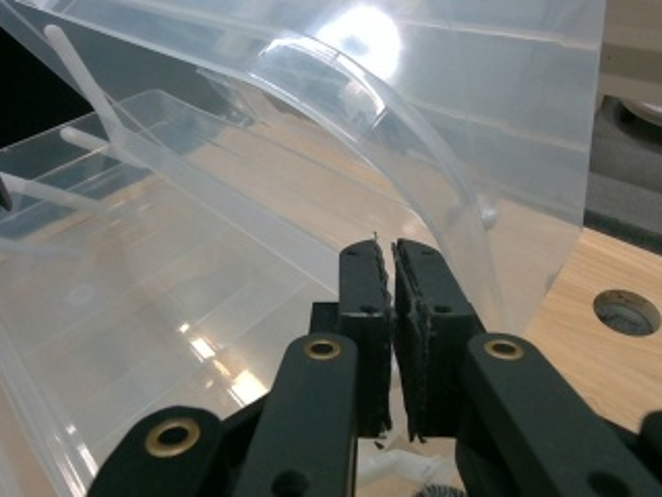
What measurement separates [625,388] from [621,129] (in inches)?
65.21

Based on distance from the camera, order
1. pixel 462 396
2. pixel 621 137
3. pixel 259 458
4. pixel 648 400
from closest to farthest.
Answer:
pixel 259 458 → pixel 462 396 → pixel 648 400 → pixel 621 137

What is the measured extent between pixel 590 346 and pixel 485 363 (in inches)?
12.83

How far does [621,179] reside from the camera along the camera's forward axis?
4.614ft

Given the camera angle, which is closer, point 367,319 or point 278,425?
point 278,425

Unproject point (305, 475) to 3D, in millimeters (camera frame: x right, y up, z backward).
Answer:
(-3, -24, -48)

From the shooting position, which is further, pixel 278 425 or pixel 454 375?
pixel 454 375

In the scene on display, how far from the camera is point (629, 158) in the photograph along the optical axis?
4.853 feet

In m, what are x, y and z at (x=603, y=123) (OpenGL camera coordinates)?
(1.036, 0.477, -1.659)

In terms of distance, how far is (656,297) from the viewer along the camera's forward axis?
36.2 cm

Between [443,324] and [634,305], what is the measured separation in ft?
1.20

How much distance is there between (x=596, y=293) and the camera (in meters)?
0.37

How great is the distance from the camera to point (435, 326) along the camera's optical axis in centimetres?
7.8

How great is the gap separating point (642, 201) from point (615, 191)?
0.271ft

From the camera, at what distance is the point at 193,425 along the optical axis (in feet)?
0.19

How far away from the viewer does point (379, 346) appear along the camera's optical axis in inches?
3.26

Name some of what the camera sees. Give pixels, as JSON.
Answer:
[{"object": "tilted lid", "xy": [429, 102]}]

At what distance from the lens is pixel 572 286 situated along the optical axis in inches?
15.05
